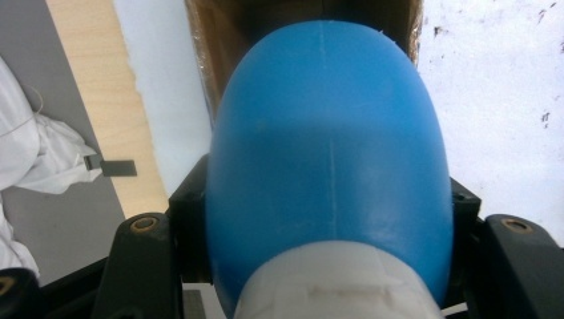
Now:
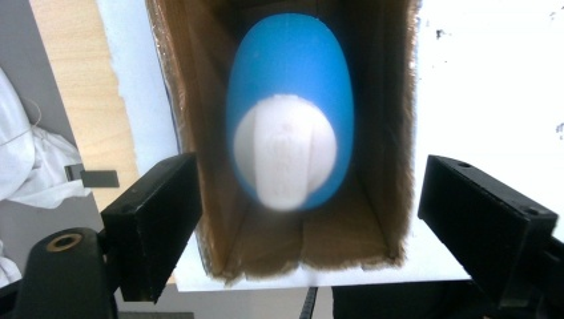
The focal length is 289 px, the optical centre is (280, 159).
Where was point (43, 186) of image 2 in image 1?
[49, 172]
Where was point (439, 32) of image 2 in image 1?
[437, 29]
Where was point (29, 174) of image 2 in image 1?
[35, 161]
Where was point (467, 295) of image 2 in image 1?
hidden
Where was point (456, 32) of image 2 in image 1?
[453, 29]
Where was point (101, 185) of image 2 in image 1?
[120, 174]
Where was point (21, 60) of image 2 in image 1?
[20, 47]
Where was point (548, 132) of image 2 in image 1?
[535, 121]
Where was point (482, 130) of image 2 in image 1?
[474, 120]
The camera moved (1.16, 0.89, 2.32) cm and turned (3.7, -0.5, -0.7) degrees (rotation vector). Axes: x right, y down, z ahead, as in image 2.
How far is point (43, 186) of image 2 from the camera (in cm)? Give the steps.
Match in image 1: (49, 172)
Lens distortion: small
Without the rotation = (49, 172) rotated by (-3.7, 0.5, 0.7) degrees = (52, 188)
Shift in x = 52 - 43 = 9 px, too small to triangulate
Depth by eye ~ 100.4 cm
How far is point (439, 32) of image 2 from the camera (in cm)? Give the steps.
Match in image 1: (437, 29)
Lens distortion: small
Without the rotation = (437, 29) rotated by (-3.7, 0.5, 0.7) degrees = (438, 52)
Shift in y = 52 - 32 = 20 px
Pixels from centre = 52 - 159 = -107 px
Depth = (focal length * move down - pixels from centre * move ahead) / shift = (289 * 0.89 - (-107) * 2.32) / 20 = (257.21 - (-248.24)) / 20 = 505.45 / 20 = 25.3 cm
